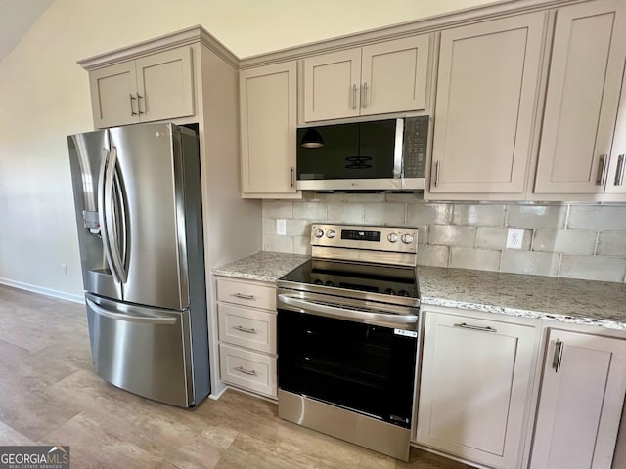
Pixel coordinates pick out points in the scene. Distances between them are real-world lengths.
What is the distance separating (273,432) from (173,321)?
916 millimetres

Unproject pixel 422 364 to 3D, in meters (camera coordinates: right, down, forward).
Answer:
(0.57, 0.68, 1.36)

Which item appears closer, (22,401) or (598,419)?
(598,419)

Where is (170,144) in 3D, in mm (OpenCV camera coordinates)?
(-786, -500, 1440)

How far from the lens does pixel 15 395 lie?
187cm

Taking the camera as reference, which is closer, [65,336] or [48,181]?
[65,336]

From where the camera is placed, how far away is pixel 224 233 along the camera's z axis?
1857mm

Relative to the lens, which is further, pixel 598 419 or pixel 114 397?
pixel 114 397

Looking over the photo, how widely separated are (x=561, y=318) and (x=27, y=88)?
542 cm

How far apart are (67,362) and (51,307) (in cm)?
155

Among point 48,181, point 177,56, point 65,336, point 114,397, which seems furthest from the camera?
point 48,181

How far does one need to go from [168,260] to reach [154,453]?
1.08 m

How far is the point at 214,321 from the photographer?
1.82 meters

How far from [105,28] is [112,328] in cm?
308

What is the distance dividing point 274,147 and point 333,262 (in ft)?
3.11

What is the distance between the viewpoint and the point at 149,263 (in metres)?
1.60

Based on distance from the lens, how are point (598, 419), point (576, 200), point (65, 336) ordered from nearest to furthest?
point (598, 419), point (576, 200), point (65, 336)

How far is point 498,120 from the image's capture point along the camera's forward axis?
1.38 meters

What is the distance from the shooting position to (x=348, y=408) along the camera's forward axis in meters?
1.48

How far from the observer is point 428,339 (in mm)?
1326

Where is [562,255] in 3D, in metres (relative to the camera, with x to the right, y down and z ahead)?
(1.53, 0.13, 1.59)

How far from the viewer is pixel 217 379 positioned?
188 cm

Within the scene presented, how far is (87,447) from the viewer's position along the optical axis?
1.49 meters
